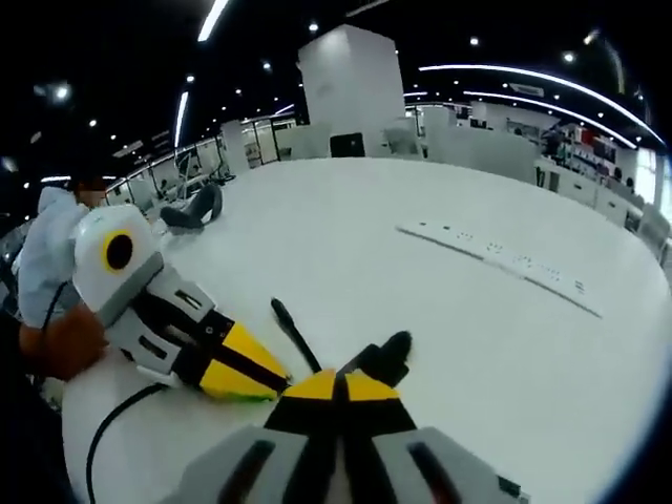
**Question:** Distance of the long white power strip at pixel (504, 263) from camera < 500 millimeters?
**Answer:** yep

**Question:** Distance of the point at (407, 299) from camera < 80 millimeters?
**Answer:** nope

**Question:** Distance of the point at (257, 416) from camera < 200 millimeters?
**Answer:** yep

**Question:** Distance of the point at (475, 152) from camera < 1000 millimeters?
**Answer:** yep

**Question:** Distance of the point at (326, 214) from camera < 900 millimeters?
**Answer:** yep

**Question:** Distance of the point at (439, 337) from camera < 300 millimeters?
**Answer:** yep

